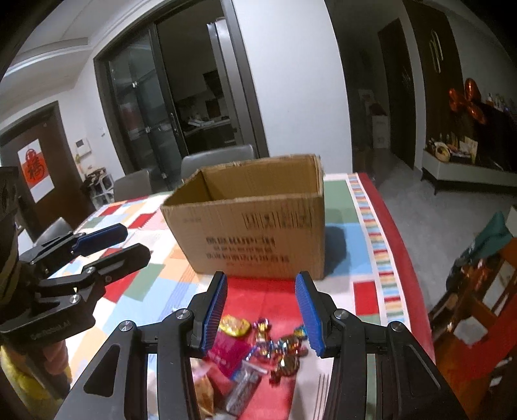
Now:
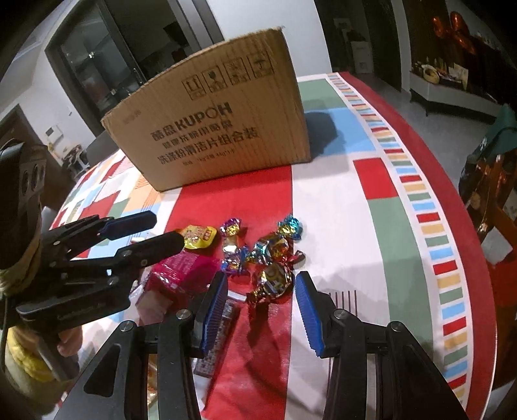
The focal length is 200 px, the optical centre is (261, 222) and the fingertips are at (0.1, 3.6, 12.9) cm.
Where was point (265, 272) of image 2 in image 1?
[282, 358]
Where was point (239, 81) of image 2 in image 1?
[285, 227]
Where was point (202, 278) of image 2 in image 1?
[239, 356]
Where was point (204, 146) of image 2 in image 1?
[246, 258]
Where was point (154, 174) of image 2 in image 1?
[198, 261]
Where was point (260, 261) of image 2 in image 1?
[280, 351]
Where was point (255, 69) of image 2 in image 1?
[299, 222]
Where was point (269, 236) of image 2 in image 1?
[287, 336]
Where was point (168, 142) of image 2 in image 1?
[219, 247]
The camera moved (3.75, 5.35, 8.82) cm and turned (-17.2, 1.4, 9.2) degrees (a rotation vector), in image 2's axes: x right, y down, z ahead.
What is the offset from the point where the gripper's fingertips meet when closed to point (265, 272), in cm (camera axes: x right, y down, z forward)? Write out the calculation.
Match in image 1: (282, 358)
Lens distortion: too large to triangulate
Estimated depth ≈ 13.6 cm
Right of the camera = (x − centre x) × depth ÷ focal length = (265 − 261) × 13.6 ÷ 200 = 0.3 cm
Down from the camera = (y − centre y) × depth ÷ focal length = (272 − 222) × 13.6 ÷ 200 = 3.4 cm
Offset = (right, down, depth) − fingertips = (0.3, 3.4, 13.6) − (0.1, 3.6, 12.9) = (0.2, -0.2, 0.7) cm
Between the fingers? maybe
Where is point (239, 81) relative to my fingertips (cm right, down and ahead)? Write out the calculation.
Match in image 1: (285, 227)
Lens distortion: too large to triangulate
Estimated depth ≈ 14.1 cm
Right of the camera ≈ -1.9 cm
Down from the camera ≈ -12.2 cm
Offset = (right, down, depth) − fingertips = (-1.9, -12.2, 14.1) − (0.1, 3.6, 12.9) = (-2.0, -15.8, 1.2) cm
Between the fingers? no
